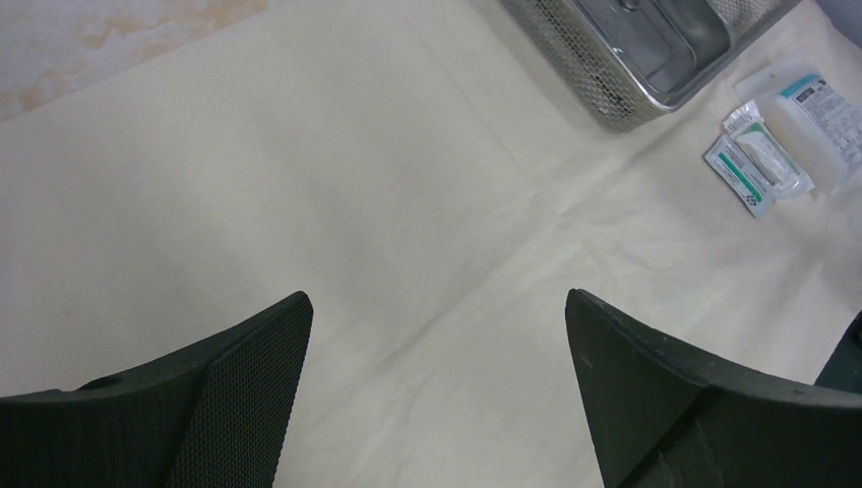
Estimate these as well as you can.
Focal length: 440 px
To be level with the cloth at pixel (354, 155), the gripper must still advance 0.213 m.
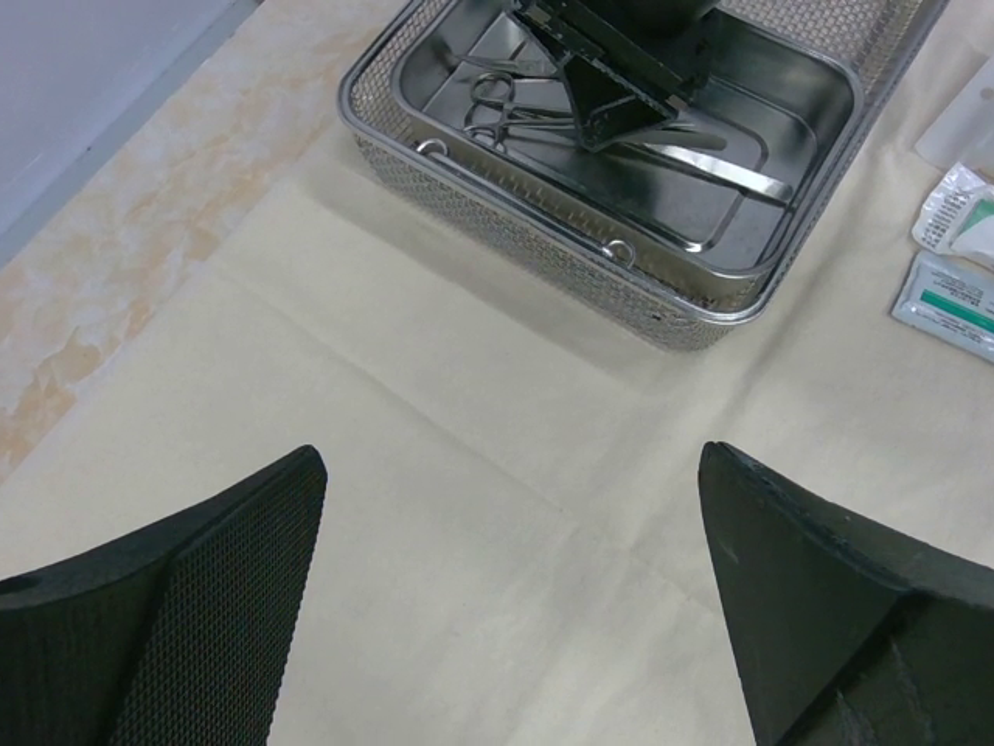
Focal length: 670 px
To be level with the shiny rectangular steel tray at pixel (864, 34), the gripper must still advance 0.378 m.
